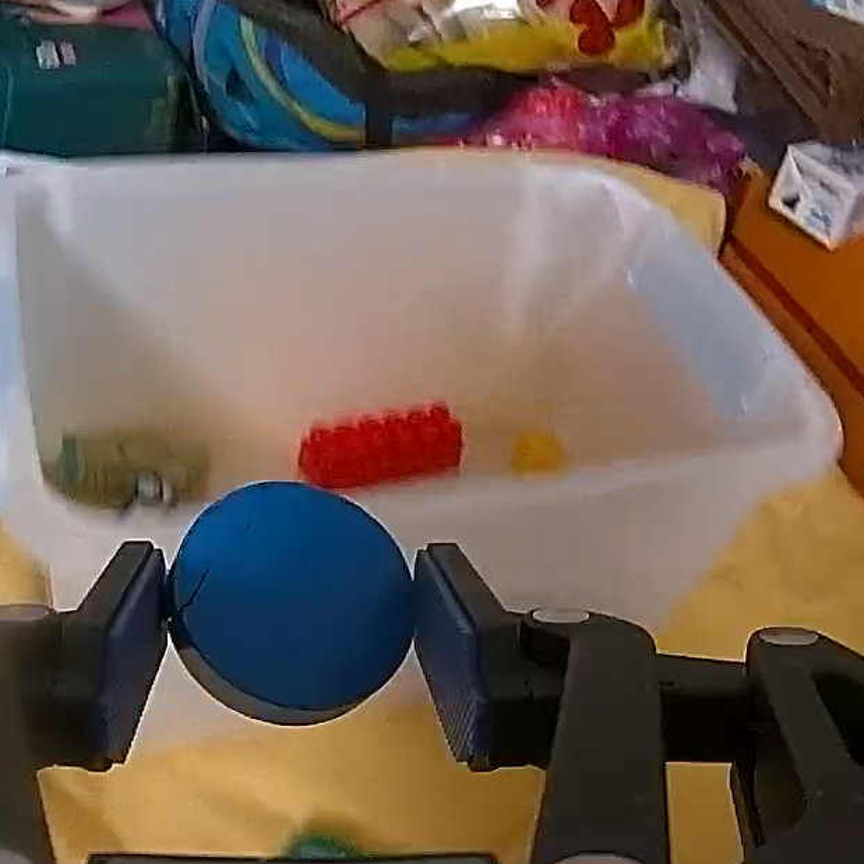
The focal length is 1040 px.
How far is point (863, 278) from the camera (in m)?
0.50
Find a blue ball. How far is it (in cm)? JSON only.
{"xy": [293, 616], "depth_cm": 13.9}
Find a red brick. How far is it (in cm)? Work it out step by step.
Location: (377, 441)
Edges: (298, 462), (464, 435)
Apparent span = sqrt((464 - 298)^2 + (462 - 435)^2) = 168 px
Actual span: about 8.0 cm
Depth = focal length * actual span / apparent span = 1040 * 8.0 / 168 = 49.5 cm
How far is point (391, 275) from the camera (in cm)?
44.4
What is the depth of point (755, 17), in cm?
54.9
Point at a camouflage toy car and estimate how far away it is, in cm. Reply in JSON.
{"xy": [126, 462], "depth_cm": 43.3}
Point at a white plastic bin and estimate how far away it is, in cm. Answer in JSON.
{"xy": [779, 376], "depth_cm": 34.3}
